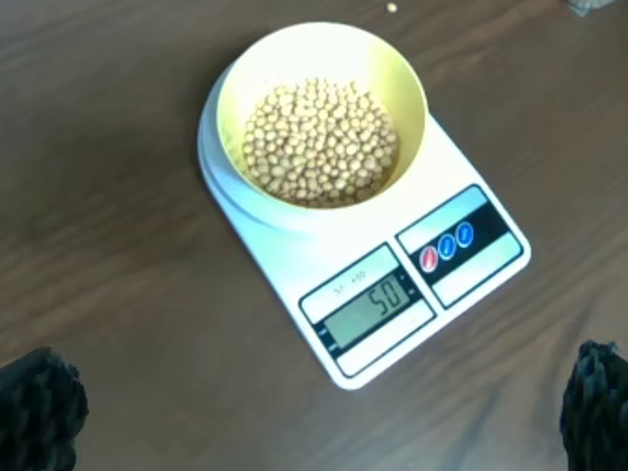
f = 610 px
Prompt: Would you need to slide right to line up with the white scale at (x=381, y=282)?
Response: yes

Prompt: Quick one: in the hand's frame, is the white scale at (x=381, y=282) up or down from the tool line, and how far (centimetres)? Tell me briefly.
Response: You'd move 15.3cm down.

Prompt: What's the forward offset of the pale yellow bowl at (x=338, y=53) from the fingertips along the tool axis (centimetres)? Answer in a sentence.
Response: The pale yellow bowl at (x=338, y=53) lies ahead of the gripper tips, along the gripper axis, by 30.4cm.

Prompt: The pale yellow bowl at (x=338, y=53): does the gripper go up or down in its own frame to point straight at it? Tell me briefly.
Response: It's down.

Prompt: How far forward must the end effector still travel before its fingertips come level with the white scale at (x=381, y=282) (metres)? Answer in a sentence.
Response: The axial distance from the jaws to the white scale at (x=381, y=282) is 0.237m.

